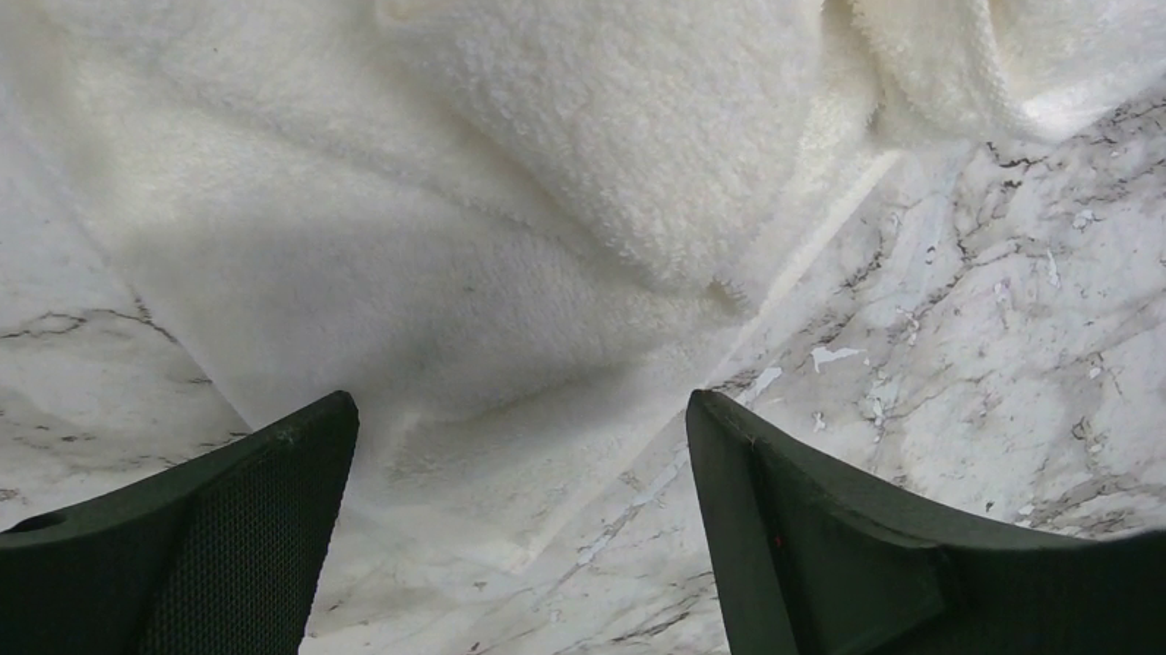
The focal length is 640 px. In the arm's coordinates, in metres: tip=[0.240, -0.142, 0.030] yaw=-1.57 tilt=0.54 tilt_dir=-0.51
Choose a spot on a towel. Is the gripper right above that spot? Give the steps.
Towel: at (461, 189)
Going straight down, the gripper lands at: (499, 363)
Offset right in the picture ≈ -0.009 m
Offset up in the picture ≈ 0.047 m
Picture right, in the arm's axes = (cos(yaw), sin(yaw)) = (cos(-1.57), sin(-1.57)) = (0.001, -1.000)
Picture up, in the arm's axes = (-sin(yaw), cos(yaw)) = (1.000, 0.001)
Move = offset right · picture right + offset up · picture up = -0.009 · (0.001, -1.000) + 0.047 · (1.000, 0.001) = (0.047, 0.009) m
New position = tip + move = (0.240, -0.142) + (0.047, 0.009) = (0.287, -0.133) m
Distance to move = √(0.047² + 0.009²) = 0.048 m
Lined up (within 0.02 m)? 0.048 ≥ 0.02, so no
